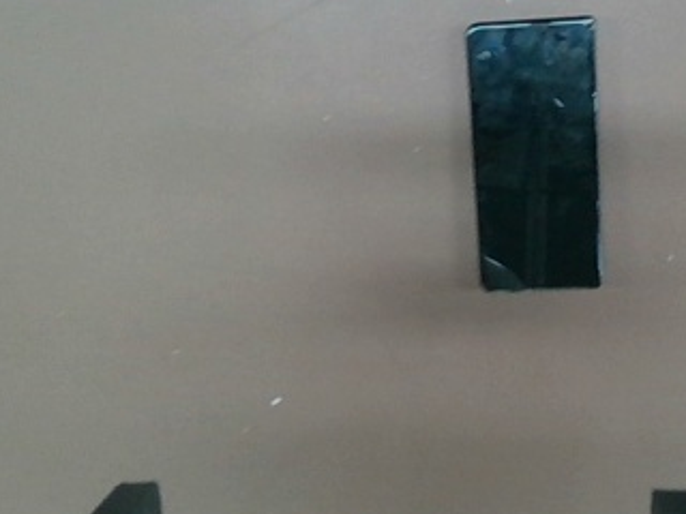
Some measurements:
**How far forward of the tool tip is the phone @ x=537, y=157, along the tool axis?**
315 mm

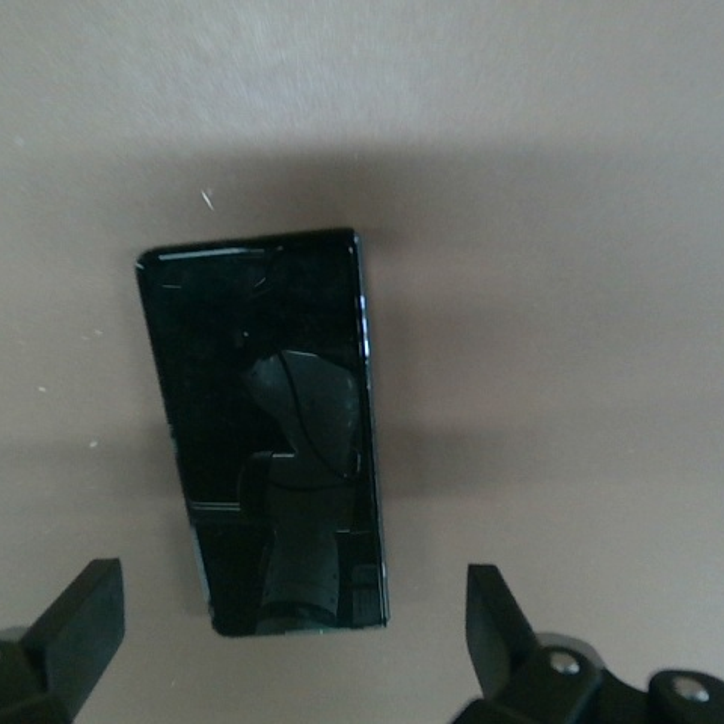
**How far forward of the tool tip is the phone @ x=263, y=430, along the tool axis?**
37 mm

